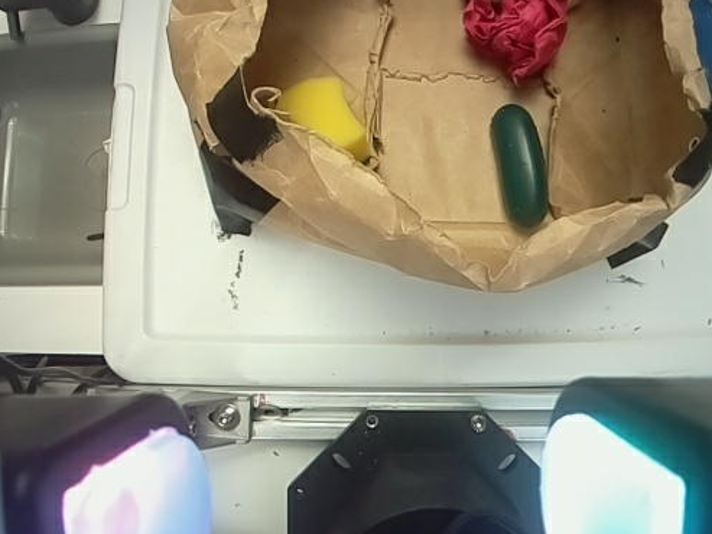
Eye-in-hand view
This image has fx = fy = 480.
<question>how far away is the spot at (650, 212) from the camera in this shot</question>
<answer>169 mm.</answer>
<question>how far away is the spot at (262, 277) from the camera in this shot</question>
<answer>286 mm.</answer>
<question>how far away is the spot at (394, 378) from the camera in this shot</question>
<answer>280 mm.</answer>
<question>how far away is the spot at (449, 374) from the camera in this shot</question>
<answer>279 mm.</answer>
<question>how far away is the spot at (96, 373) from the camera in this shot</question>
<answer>299 mm.</answer>
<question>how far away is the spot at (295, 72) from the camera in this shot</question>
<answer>289 mm.</answer>
